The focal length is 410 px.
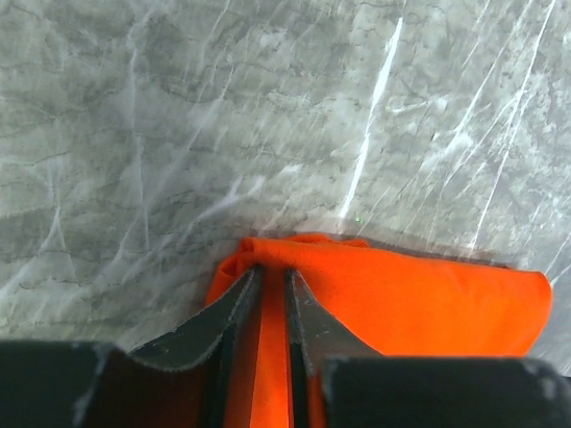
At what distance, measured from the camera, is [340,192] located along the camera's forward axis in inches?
6.56

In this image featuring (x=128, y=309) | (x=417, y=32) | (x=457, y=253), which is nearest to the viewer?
(x=128, y=309)

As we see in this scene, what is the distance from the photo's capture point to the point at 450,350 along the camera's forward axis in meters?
0.22

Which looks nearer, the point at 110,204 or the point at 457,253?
the point at 110,204

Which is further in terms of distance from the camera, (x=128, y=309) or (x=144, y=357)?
(x=128, y=309)

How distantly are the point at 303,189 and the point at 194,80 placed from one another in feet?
0.19

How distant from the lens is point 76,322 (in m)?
0.13

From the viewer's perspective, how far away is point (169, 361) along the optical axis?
0.07m

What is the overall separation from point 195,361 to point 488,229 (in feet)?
0.74

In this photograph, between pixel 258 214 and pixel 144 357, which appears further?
pixel 258 214

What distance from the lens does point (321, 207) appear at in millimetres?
165

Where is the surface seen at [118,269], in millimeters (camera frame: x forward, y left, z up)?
(128, 53, -17)

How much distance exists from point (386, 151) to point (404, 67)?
0.111 ft

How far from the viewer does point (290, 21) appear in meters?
0.13

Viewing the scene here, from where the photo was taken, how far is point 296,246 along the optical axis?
0.15 m

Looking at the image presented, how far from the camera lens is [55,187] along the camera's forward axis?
0.11 m

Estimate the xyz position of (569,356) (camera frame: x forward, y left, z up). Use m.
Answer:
(0.457, -0.327, -0.165)

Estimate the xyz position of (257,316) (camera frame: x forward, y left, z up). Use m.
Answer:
(0.138, 0.009, -0.035)

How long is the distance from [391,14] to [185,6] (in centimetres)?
7.6

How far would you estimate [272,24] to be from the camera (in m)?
0.13

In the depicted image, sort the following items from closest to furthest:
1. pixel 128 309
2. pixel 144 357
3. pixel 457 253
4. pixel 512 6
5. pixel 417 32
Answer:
pixel 144 357 < pixel 128 309 < pixel 417 32 < pixel 512 6 < pixel 457 253

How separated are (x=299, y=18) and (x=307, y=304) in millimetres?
89
